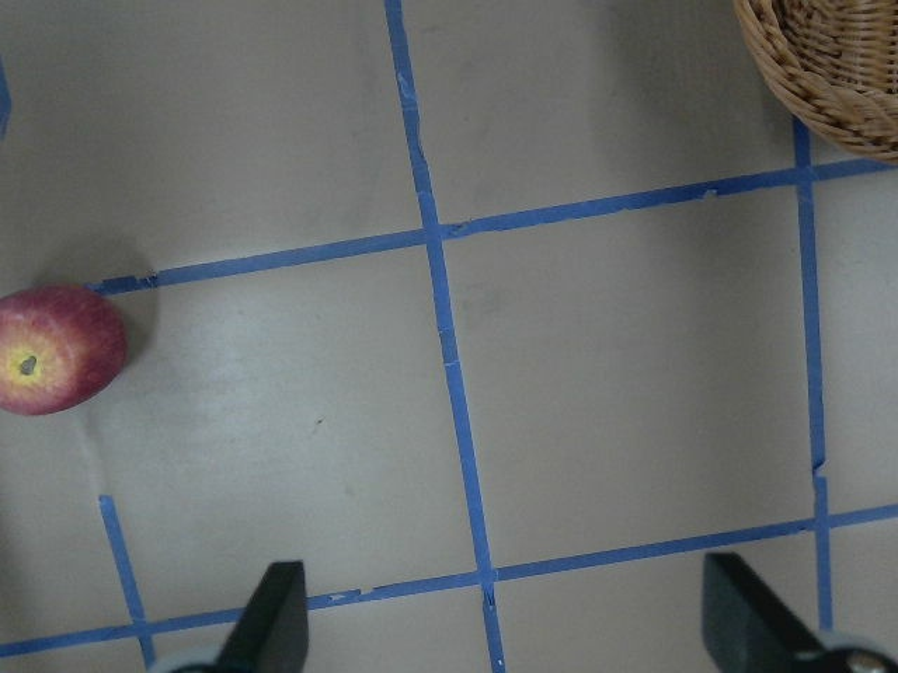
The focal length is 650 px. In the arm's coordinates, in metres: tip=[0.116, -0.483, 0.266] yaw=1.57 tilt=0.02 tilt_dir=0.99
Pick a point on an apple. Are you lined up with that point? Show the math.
Apple: at (63, 344)
Going straight down, the gripper lands at: (464, 374)
Gap right in the picture ≈ -0.222 m
Gap up in the picture ≈ 0.034 m
Picture right, in the arm's axes = (cos(yaw), sin(yaw)) = (cos(1.57), sin(1.57)) = (0.001, 1.000)
Picture up, in the arm's axes = (-sin(yaw), cos(yaw)) = (-1.000, 0.001)
Move = gap right × picture right + gap up × picture up = -0.222 × (0.001, 1.000) + 0.034 × (-1.000, 0.001) = (-0.034, -0.222) m
Target = tip + move = (0.116, -0.483) + (-0.034, -0.222) = (0.082, -0.705) m
Distance to move = √((-0.034)² + (-0.222)²) = 0.225 m
Lined up (within 0.02 m)? 0.225 ≥ 0.02, so no
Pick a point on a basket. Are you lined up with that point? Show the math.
Basket: at (824, 52)
Going straight down, the gripper lands at: (464, 374)
Gap right in the picture ≈ 0.218 m
Gap up in the picture ≈ 0.191 m
Picture right, in the arm's axes = (cos(yaw), sin(yaw)) = (cos(1.57), sin(1.57)) = (0.001, 1.000)
Picture up, in the arm's axes = (-sin(yaw), cos(yaw)) = (-1.000, 0.001)
Move = gap right × picture right + gap up × picture up = 0.218 × (0.001, 1.000) + 0.191 × (-1.000, 0.001) = (-0.191, 0.218) m
Target = tip + move = (0.116, -0.483) + (-0.191, 0.218) = (-0.075, -0.265) m
Distance to move = √((-0.191)² + 0.218²) = 0.290 m
Lined up (within 0.02 m)? 0.290 ≥ 0.02, so no
